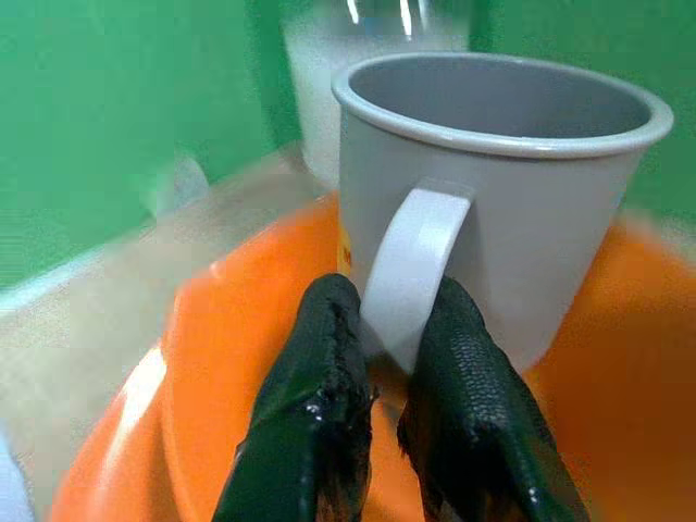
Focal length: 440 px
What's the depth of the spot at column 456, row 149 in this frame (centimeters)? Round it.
Around 9 centimeters
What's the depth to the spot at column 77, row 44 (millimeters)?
Around 226 millimeters
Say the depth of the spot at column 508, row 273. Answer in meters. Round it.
Around 0.10 meters
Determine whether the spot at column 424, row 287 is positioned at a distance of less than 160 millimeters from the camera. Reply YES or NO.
YES
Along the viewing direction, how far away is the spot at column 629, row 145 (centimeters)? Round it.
Around 9 centimeters
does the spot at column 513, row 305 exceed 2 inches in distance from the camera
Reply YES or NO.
YES
